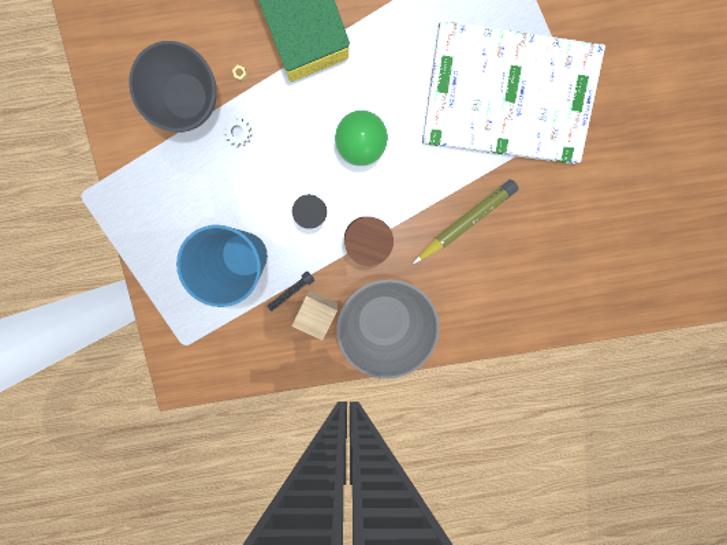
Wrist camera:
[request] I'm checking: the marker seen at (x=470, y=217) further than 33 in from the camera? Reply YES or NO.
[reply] NO
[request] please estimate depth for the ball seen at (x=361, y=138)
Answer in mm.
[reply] Approximately 413 mm.
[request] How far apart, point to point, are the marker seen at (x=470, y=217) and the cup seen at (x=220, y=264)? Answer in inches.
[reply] Roughly 11.5 in in a straight line.
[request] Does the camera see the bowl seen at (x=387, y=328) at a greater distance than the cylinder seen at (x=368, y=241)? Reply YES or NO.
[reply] YES
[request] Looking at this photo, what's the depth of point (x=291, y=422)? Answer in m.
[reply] I'd say 1.224 m.
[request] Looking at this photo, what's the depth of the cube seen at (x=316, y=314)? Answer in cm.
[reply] It's roughly 45.7 cm from the lens.
